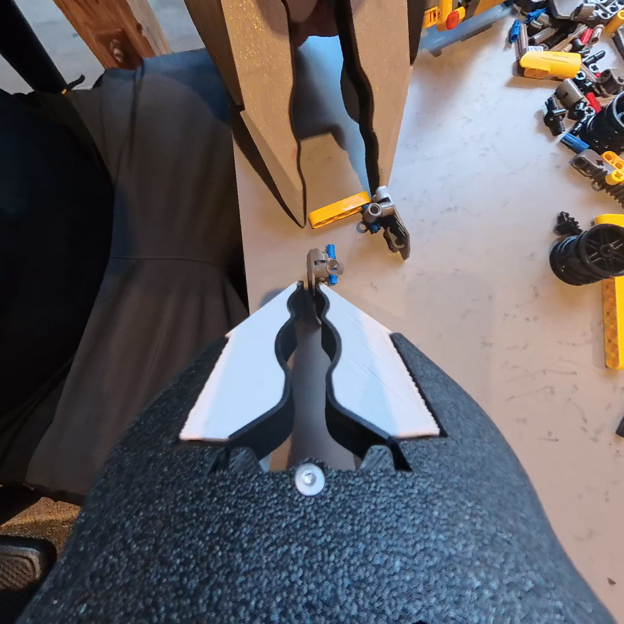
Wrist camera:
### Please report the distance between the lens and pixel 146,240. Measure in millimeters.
250

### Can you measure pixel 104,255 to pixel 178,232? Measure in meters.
0.071

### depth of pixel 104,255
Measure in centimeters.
24.9

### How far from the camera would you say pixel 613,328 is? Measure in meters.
0.150

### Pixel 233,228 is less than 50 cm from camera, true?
Yes

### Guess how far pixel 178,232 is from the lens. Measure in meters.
0.258

